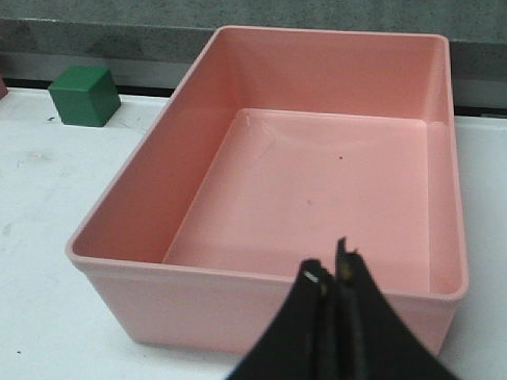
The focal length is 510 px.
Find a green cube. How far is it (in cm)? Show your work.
Pixel: (84, 96)
Edges: (73, 66), (97, 126)
Size in pixels = sqrt((97 - 73)^2 + (126 - 66)^2) = 65 px
Real size: about 7.4 cm
Distance from the camera = focal length * real size / size in pixels = 510 * 7.4 / 65 = 58.1 cm
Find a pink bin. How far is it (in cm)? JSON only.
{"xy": [298, 140], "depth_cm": 55.3}
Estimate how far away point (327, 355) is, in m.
0.09
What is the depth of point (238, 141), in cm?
55.4
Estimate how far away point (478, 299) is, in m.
0.40
